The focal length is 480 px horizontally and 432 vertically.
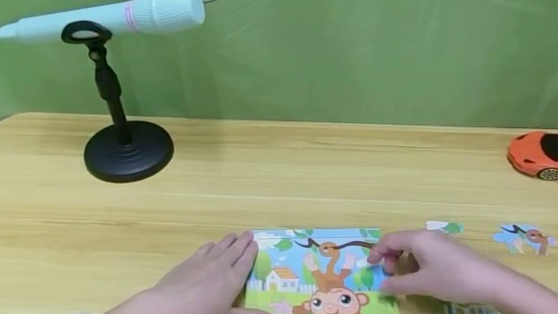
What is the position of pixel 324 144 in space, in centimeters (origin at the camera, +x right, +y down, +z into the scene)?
(6.0, -2.0, 64.0)

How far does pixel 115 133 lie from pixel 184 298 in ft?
1.011

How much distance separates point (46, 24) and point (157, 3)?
131mm

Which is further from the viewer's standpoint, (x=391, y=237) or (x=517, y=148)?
(x=517, y=148)

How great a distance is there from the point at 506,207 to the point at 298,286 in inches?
10.81

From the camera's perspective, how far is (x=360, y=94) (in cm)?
65.6

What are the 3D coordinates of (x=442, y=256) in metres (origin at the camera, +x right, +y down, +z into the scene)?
(0.139, 0.094, 0.418)

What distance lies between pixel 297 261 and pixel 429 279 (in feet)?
0.486

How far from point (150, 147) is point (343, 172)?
9.90 inches

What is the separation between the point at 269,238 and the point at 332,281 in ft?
0.279

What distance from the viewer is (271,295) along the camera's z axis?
0.491 metres

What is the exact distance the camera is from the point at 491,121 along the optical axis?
690 mm

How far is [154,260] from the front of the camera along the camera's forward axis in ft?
1.703

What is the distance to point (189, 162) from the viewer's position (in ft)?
2.049

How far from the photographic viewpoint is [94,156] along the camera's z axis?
61.8 cm

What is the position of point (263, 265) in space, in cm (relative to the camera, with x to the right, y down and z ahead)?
(-1.6, 12.6, 51.5)

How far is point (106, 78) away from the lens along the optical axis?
0.535 metres

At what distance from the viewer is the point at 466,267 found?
40.2cm

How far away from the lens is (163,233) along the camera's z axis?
1.779 feet

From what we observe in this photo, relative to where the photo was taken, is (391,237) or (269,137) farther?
(269,137)
